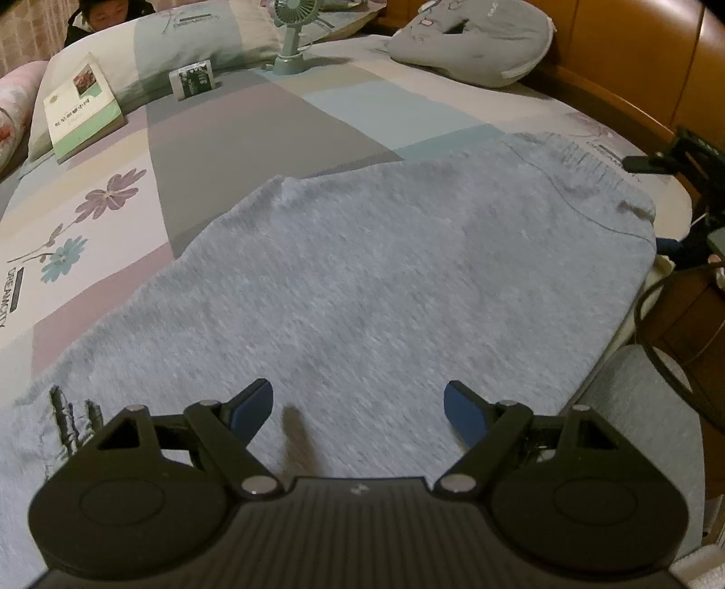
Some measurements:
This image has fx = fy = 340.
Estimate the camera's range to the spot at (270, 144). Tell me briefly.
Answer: Maybe 14.0 inches.
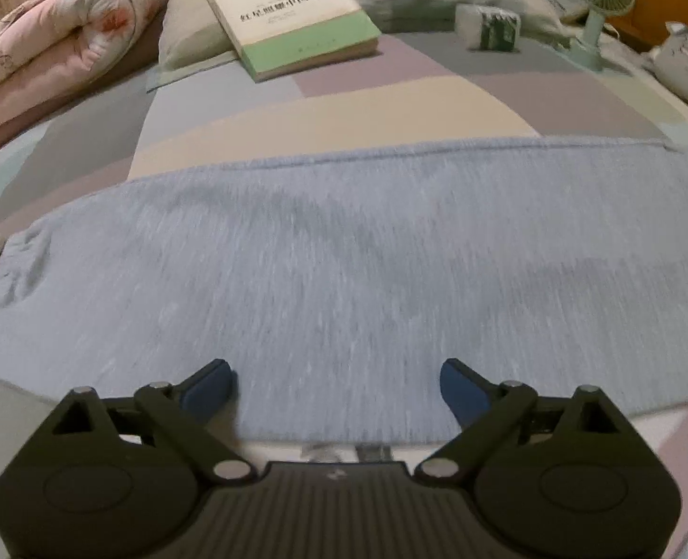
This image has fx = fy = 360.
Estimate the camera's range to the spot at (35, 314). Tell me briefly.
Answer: Maybe 6.9 inches.
